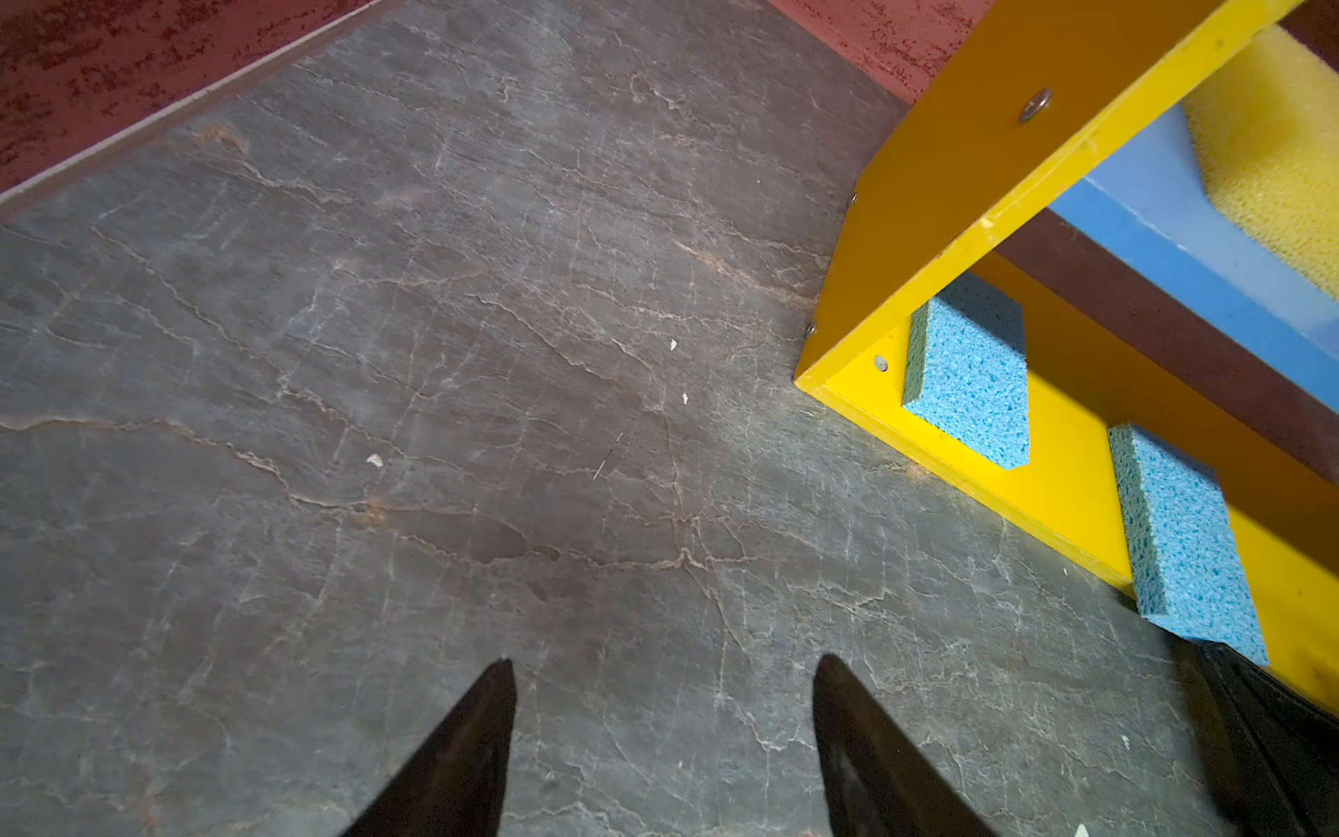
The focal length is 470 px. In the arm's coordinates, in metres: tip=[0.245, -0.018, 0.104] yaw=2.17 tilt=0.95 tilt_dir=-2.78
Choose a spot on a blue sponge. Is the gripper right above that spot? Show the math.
Blue sponge: at (1192, 591)
Spot straight below the gripper: (578, 674)
Gap right in the image ≈ 0.342 m
Gap up in the image ≈ 0.035 m
Image right, in the arm's axes = (cos(yaw), sin(yaw)) = (cos(2.17), sin(2.17)) = (-0.564, 0.826)
Image up, in the arm's axes = (-sin(yaw), cos(yaw)) = (-0.826, -0.564)
Move = gap right × image right + gap up × image up = 0.342 × (-0.564, 0.826) + 0.035 × (-0.826, -0.564) = (-0.222, 0.263) m
Target = tip + move = (0.245, -0.018) + (-0.222, 0.263) = (0.023, 0.245) m
Length of the move = √((-0.222)² + 0.263²) = 0.344 m
Lined up (within 0.02 m)? 0.344 ≥ 0.02, so no
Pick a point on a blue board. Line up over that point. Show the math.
Blue board: at (1141, 207)
Spot straight below the gripper: (578, 674)
Gap right in the image ≈ 0.142 m
Gap up in the image ≈ 0.122 m
Image right, in the arm's axes = (cos(yaw), sin(yaw)) = (cos(2.17), sin(2.17)) = (-0.564, 0.826)
Image up, in the arm's axes = (-sin(yaw), cos(yaw)) = (-0.826, -0.564)
Move = gap right × image right + gap up × image up = 0.142 × (-0.564, 0.826) + 0.122 × (-0.826, -0.564) = (-0.181, 0.048) m
Target = tip + move = (0.245, -0.018) + (-0.181, 0.048) = (0.064, 0.030) m
Length of the move = √((-0.181)² + 0.048²) = 0.187 m
Lined up before moving (within 0.02 m)? 0.187 ≥ 0.02, so no
